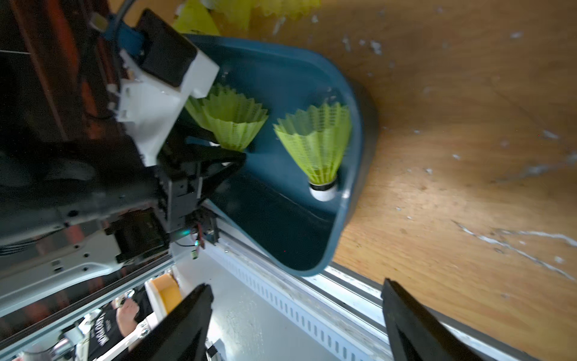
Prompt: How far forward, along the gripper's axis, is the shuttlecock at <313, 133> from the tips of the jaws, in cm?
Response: 7 cm

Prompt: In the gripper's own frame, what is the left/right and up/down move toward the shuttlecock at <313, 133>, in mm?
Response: 15 mm to the right, 53 mm up

